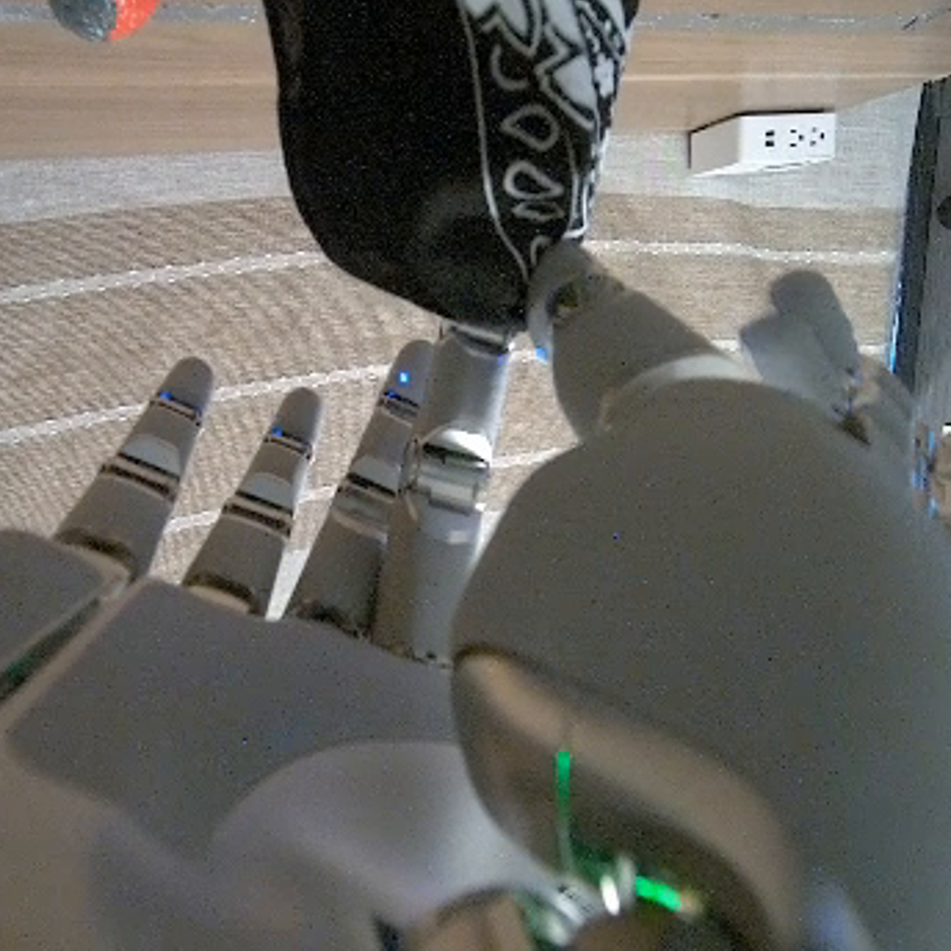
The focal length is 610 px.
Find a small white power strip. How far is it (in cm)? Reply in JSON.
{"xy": [769, 139], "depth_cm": 65.4}
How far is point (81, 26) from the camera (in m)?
0.221
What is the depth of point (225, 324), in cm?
57.8
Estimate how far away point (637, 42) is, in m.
0.410
